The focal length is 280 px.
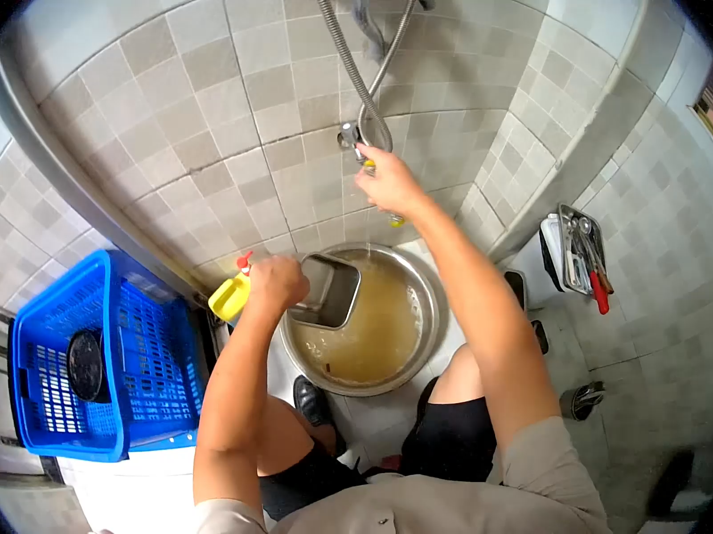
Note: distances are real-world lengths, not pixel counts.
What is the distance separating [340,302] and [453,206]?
533 millimetres

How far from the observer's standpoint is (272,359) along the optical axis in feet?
2.755

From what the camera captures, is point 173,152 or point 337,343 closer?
point 173,152

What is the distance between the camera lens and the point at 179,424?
19.98 inches

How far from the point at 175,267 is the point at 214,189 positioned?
28.2cm

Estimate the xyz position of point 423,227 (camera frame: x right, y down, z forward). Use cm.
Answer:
(8.8, -5.3, 35.1)

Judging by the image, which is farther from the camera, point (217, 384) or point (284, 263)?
point (284, 263)

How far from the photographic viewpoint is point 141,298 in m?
0.554

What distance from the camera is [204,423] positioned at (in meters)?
0.272

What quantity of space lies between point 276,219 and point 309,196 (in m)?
0.104

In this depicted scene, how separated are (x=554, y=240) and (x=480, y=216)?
27.0 centimetres

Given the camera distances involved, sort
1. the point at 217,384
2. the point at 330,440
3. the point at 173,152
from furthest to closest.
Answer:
the point at 330,440 > the point at 173,152 > the point at 217,384

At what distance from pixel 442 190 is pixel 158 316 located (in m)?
0.903

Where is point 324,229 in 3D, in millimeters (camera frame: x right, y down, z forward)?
(-90, -103, 756)

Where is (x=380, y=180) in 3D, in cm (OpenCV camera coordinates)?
(3.4, -12.2, 37.4)

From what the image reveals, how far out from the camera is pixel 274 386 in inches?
31.12

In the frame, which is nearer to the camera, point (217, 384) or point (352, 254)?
point (217, 384)

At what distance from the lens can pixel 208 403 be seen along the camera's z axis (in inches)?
11.38

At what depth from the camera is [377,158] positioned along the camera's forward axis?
0.383 m

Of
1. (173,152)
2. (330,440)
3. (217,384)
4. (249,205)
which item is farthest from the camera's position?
(330,440)

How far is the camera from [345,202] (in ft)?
2.231

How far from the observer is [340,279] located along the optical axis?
0.624m

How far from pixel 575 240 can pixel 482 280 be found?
671mm
